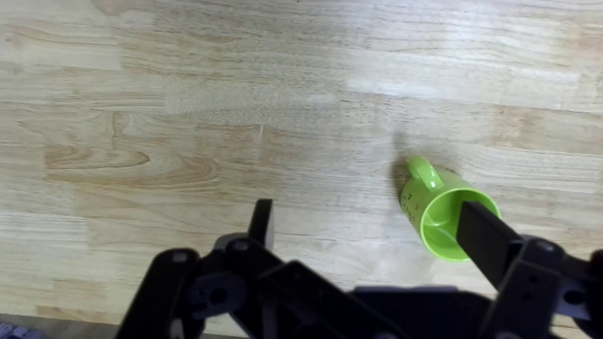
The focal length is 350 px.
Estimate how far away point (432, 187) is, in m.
0.38
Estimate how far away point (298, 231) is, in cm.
48.2
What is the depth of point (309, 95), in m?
0.44
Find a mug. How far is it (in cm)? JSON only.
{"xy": [436, 191], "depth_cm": 37.3}
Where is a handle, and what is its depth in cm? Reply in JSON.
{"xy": [421, 170], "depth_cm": 38.5}
